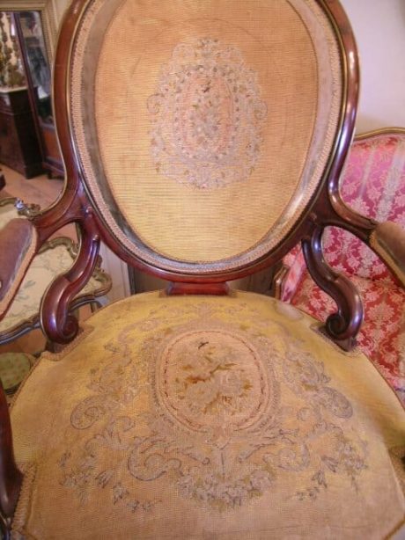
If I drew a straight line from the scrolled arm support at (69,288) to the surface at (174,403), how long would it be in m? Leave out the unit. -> 0.245
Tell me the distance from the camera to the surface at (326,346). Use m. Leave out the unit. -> 0.803
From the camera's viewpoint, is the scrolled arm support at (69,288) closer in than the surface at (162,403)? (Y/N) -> N
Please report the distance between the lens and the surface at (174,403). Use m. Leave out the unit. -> 0.696
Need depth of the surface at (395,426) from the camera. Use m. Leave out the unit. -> 0.702
